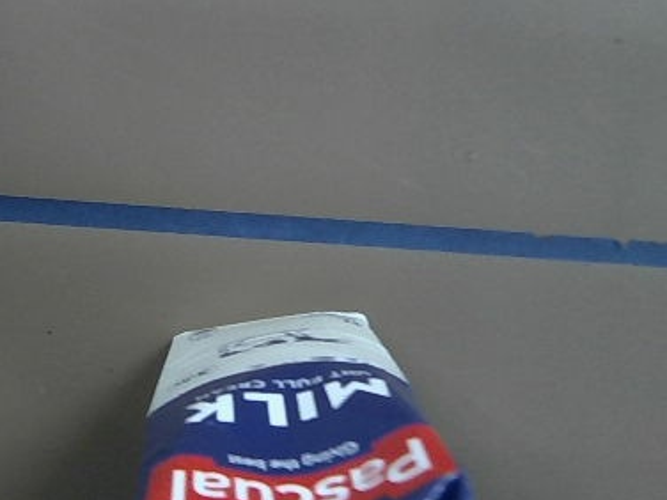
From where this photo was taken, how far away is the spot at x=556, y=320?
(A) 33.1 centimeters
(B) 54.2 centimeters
A
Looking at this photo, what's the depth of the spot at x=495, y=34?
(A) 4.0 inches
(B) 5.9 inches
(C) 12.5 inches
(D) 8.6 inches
C
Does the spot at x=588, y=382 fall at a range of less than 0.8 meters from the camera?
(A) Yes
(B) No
A
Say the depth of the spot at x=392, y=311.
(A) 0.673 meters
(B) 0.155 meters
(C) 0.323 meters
C
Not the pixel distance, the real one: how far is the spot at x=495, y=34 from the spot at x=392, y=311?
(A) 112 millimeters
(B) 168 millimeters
A
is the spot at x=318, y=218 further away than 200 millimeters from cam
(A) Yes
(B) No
A
